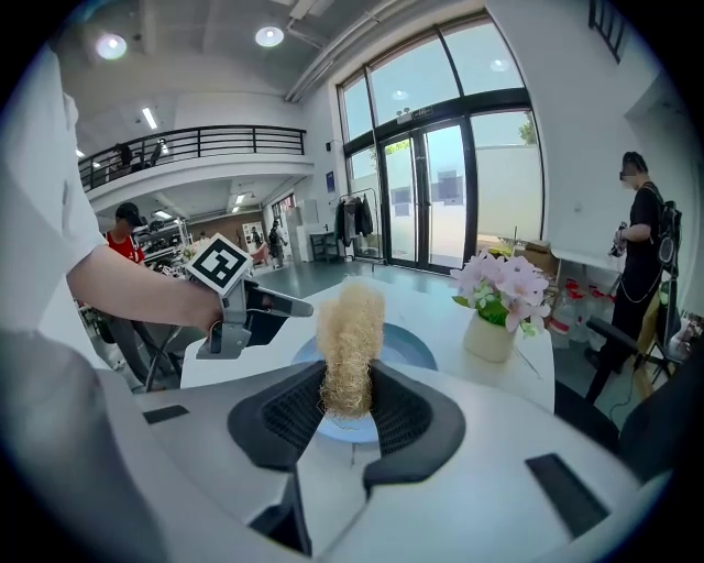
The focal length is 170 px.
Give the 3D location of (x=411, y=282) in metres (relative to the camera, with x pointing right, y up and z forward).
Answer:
(0.984, -0.056, 2.491)

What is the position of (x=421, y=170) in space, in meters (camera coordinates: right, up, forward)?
(1.175, 1.729, 2.271)

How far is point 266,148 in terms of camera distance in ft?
10.406

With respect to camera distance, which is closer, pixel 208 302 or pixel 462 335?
pixel 208 302

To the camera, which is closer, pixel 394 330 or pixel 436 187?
pixel 394 330

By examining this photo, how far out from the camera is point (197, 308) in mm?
171

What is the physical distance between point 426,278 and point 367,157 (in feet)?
8.568

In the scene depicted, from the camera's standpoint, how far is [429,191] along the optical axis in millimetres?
2315

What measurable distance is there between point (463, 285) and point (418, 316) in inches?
7.04

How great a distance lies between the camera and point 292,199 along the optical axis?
16.547 feet

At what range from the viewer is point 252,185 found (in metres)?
4.187

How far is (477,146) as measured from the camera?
5.066ft

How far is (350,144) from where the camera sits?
300.6 centimetres

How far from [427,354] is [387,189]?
126.75 inches

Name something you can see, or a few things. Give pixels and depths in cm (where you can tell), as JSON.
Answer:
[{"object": "plate", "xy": [407, 349], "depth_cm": 30.3}, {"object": "sponge", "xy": [350, 335]}]

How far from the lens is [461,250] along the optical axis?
7.319 ft

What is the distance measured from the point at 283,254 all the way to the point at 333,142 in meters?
3.460
